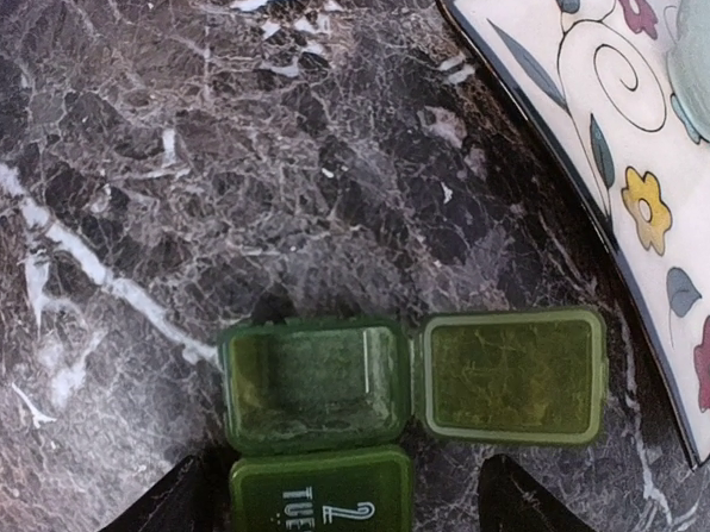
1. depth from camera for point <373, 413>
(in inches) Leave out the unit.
3.3
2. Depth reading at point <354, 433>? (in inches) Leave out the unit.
3.3
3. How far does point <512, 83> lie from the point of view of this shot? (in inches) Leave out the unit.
4.2
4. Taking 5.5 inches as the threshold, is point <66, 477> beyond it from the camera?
No.
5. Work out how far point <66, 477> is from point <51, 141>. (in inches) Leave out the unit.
3.9
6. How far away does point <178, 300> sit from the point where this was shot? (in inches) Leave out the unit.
3.9
